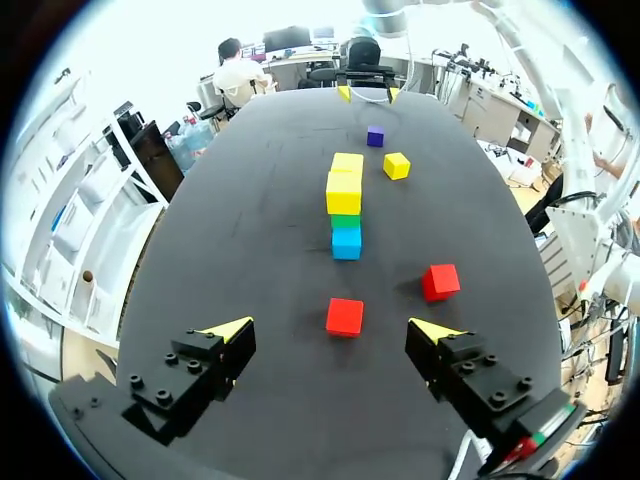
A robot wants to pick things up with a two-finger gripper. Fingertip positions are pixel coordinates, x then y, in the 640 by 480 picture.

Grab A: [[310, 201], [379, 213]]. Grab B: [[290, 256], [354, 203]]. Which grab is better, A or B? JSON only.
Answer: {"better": "A", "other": "finger_hits_object"}

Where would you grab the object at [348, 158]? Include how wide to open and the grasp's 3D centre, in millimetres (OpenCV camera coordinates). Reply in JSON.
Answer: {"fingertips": [[321, 192], [370, 196]], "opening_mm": 52, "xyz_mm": [17, -53, 215]}

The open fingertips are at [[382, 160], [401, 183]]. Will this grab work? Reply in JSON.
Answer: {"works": true}

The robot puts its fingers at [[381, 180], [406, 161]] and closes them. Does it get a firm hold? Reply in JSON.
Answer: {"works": true}

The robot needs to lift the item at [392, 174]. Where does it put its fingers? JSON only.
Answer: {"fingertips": [[373, 167], [413, 169]]}

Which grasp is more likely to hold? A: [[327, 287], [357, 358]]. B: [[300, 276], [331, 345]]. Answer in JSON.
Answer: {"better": "A", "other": "slips"}

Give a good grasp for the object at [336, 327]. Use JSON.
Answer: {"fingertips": [[318, 317], [370, 323]]}

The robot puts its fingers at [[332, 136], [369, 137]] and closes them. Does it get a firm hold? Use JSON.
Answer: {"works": false, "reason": "finger_hits_object"}

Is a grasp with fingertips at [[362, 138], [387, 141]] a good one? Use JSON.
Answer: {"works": true}

